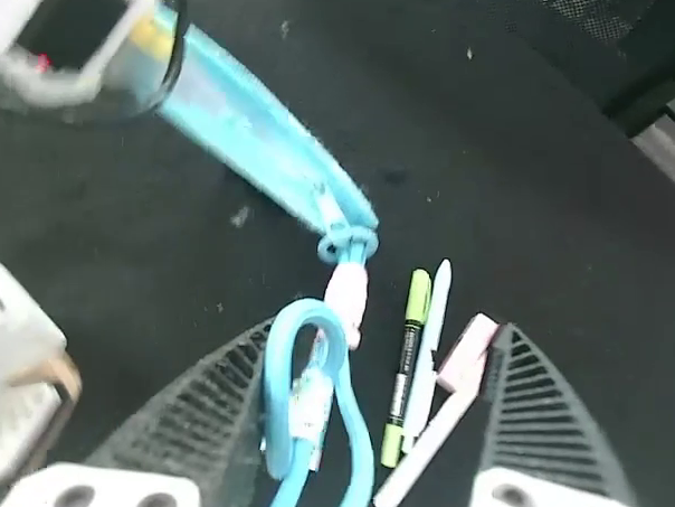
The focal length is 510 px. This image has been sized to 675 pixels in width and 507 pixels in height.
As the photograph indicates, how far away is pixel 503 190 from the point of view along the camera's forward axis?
0.422 metres

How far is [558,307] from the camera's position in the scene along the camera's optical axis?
0.392 meters

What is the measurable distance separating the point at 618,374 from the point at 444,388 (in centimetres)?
13.2

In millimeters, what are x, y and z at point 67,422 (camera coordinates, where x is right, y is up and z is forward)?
(-170, -106, 319)

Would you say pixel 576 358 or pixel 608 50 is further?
pixel 608 50

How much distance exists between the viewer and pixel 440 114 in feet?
1.450

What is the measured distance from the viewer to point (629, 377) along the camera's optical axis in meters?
0.380

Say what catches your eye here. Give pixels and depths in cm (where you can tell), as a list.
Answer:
- green pen [406,354]: 36.2 cm
- white stick [421,466]: 33.7 cm
- looped blue strap [294,376]
- pink tag [344,294]
- pink eraser [466,364]: 36.6 cm
- pale pen [434,331]: 36.8 cm

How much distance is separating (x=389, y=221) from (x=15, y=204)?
0.907ft

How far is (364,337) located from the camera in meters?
0.362

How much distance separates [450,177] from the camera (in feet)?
1.380

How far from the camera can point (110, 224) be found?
0.367 meters

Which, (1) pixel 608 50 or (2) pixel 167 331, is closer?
(2) pixel 167 331

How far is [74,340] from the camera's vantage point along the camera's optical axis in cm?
33.6

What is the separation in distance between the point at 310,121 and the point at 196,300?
0.175 metres

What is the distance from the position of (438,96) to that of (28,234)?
345 mm

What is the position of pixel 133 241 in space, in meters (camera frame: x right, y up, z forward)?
(-0.148, 0.009, 0.365)
